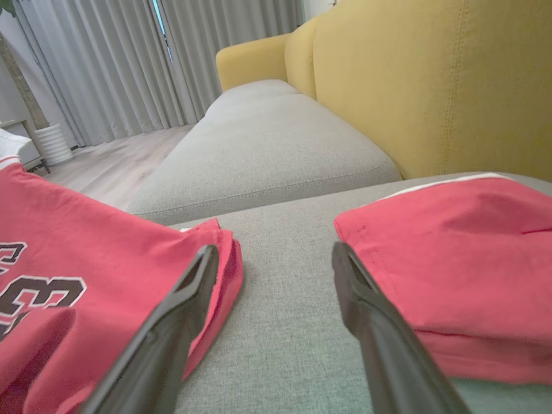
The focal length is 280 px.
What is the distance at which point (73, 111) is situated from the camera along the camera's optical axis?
328.4 cm

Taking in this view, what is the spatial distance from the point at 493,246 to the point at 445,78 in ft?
1.166

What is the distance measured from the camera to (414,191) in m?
0.249

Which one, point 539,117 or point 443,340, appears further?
point 539,117

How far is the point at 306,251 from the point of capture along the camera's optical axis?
10.42 inches

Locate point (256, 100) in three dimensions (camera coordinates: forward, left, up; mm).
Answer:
(1348, 92, 490)

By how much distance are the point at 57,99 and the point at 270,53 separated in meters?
2.559

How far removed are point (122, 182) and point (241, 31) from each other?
2193 mm

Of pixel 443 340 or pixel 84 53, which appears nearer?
pixel 443 340

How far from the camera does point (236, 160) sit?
0.595 m

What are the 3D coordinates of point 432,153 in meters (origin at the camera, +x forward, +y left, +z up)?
(0.492, -0.266, 0.091)

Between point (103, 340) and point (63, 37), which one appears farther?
point (63, 37)

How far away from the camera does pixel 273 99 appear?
1.248 meters

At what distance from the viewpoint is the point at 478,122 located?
0.439 metres

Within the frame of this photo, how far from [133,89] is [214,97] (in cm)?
90.1

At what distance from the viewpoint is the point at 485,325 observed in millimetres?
144

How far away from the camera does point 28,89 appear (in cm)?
260.4

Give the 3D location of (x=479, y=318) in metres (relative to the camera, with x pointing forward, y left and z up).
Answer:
(0.147, -0.109, -0.060)

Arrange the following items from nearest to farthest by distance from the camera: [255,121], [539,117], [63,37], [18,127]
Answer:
[539,117], [255,121], [18,127], [63,37]

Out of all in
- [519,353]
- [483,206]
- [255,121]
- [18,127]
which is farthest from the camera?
[18,127]

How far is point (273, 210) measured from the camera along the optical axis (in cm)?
35.8

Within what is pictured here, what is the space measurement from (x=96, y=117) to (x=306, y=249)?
12.735 ft

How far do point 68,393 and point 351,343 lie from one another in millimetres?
166
